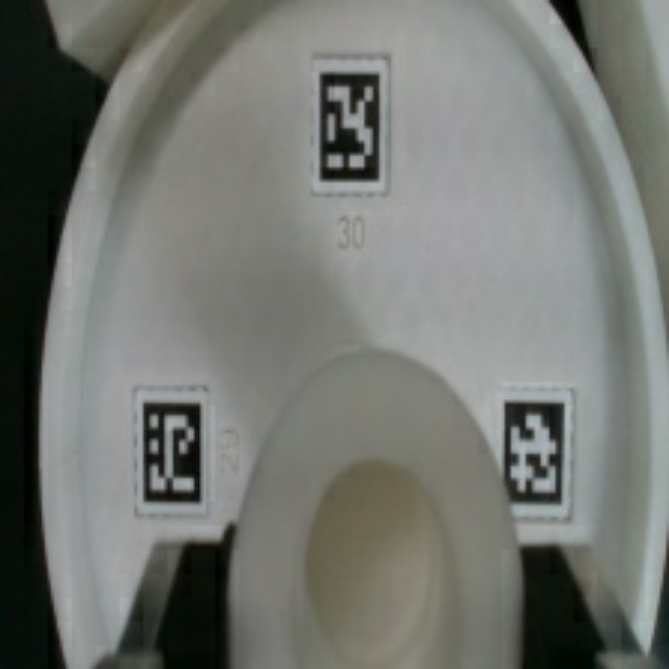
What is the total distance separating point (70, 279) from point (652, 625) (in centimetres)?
19.7

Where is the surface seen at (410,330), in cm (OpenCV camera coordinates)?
(2.4, 0.0, 15.9)

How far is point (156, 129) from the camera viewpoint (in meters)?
0.15

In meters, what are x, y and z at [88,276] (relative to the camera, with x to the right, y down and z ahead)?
(-0.080, -0.009, 0.151)

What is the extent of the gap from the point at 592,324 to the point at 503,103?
0.05m

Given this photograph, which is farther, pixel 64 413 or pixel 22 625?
pixel 22 625

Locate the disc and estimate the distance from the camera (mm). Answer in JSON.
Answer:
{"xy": [330, 270], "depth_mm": 158}

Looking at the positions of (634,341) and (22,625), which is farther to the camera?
(22,625)

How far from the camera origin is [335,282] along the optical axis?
15.9 centimetres

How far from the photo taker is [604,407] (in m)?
0.16

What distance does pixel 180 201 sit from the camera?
0.518 ft

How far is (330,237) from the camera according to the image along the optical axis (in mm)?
158

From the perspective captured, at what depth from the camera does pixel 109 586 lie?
0.524 ft

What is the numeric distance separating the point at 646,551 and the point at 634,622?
14 mm

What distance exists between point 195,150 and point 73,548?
83 millimetres

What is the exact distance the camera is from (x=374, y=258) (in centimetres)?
15.8

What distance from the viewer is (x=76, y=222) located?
14.9 cm
